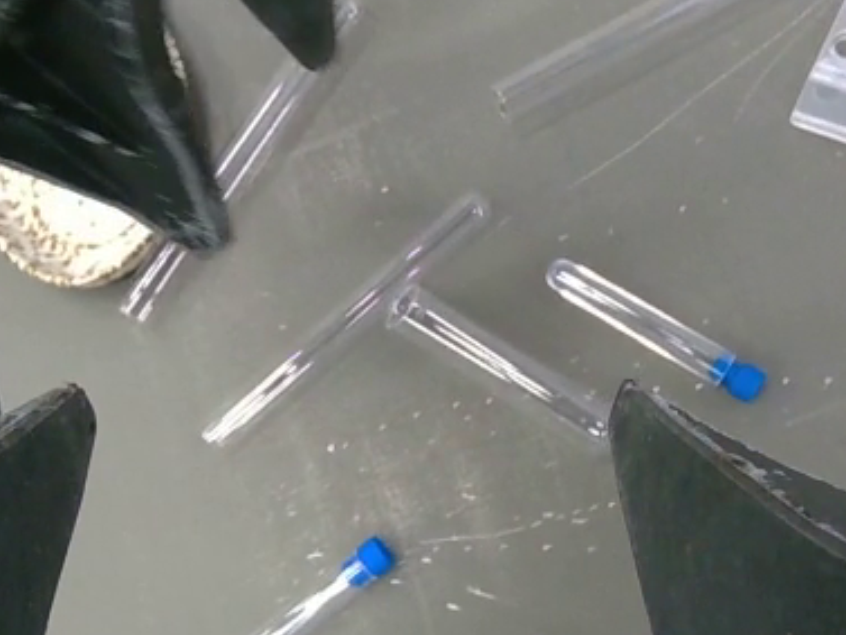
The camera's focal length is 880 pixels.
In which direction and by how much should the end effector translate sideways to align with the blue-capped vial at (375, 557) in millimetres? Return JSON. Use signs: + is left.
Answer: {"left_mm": -5}
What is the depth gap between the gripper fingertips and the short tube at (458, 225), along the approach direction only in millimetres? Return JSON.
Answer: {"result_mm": 177}
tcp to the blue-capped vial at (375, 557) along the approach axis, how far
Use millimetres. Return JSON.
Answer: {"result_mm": 52}
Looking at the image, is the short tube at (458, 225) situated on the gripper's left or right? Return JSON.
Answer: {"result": "right"}
